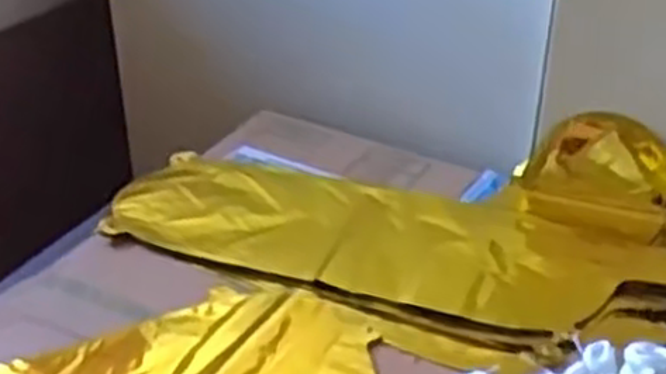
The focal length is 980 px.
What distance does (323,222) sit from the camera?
72.8cm

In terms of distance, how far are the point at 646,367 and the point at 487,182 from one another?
24.8 centimetres

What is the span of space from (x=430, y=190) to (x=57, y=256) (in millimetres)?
288

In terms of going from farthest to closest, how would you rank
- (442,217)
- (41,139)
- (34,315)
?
(41,139) → (442,217) → (34,315)

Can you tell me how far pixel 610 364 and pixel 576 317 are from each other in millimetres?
58

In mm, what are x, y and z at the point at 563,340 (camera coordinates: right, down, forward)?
(150, 100, 621)

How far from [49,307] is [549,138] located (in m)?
0.39

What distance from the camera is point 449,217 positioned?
29.22 inches

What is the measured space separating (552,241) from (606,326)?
0.10 metres

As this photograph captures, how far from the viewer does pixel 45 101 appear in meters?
1.27

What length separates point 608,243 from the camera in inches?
28.03

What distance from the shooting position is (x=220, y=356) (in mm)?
593

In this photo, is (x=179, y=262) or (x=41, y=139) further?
(x=41, y=139)

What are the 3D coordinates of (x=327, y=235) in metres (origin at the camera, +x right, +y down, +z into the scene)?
(-0.003, 0.035, 0.713)

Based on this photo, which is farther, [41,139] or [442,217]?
[41,139]

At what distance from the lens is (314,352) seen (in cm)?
60.4

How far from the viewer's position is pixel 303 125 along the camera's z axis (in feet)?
2.88

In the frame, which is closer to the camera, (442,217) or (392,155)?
(442,217)

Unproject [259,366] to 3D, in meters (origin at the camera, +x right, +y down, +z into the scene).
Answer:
(-0.043, 0.108, 0.588)

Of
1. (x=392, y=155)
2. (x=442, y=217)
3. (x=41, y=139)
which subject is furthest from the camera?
(x=41, y=139)

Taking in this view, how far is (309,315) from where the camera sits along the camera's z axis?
63.2 cm

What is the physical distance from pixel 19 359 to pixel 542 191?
411mm

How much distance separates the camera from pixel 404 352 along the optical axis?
0.61 m
